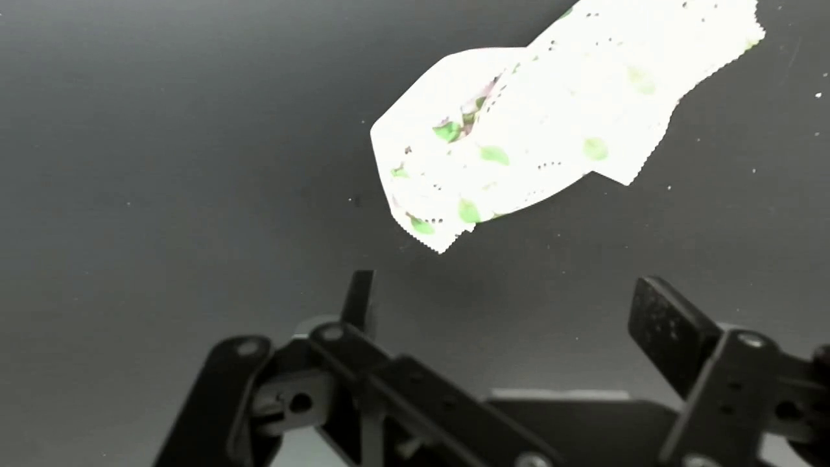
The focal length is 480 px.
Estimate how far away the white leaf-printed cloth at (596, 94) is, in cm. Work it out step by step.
Actual size ~ 21.6 cm
Edge pixels: (380, 174), (764, 34)
Size in the image = sqrt((764 - 380)**2 + (174 - 34)**2) = 409 px
Distance from the camera = focal length * actual size / size in the image = 480 * 21.6 / 409 = 25.3 cm
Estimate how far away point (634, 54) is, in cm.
23.7
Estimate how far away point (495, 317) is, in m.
0.35
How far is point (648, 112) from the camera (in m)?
0.25
